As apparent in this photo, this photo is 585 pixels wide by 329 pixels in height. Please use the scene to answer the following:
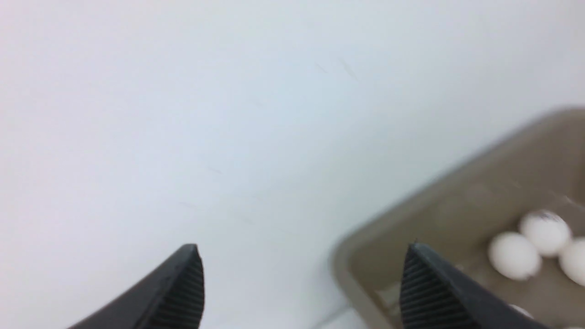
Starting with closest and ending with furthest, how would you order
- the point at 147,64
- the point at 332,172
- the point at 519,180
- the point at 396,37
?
the point at 147,64
the point at 396,37
the point at 332,172
the point at 519,180

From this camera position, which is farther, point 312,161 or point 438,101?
point 438,101

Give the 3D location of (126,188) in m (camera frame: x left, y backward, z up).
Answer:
(0.085, -0.210, -0.010)

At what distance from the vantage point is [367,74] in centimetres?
25.1

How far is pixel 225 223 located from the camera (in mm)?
255

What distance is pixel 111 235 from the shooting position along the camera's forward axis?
0.22 meters

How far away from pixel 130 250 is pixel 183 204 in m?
0.04

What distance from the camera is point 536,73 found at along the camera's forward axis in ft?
1.14

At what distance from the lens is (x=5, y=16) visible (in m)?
0.15

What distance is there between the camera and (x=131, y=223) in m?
0.22

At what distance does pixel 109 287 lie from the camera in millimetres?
236

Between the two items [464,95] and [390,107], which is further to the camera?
[464,95]

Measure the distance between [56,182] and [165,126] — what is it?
0.183 ft

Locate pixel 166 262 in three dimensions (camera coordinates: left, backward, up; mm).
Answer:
(31, -101, -23)

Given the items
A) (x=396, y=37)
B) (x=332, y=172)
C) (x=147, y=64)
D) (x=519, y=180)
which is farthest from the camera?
(x=519, y=180)

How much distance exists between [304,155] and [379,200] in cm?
9.7

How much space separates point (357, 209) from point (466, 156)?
0.12 meters

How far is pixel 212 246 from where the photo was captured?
26.0 centimetres

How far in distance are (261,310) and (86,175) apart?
180 mm

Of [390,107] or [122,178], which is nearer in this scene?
[122,178]

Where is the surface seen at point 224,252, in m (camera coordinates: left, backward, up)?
(0.046, -0.269, -0.054)

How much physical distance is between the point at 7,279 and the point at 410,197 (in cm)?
26.9

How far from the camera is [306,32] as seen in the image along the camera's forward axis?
21.4 cm
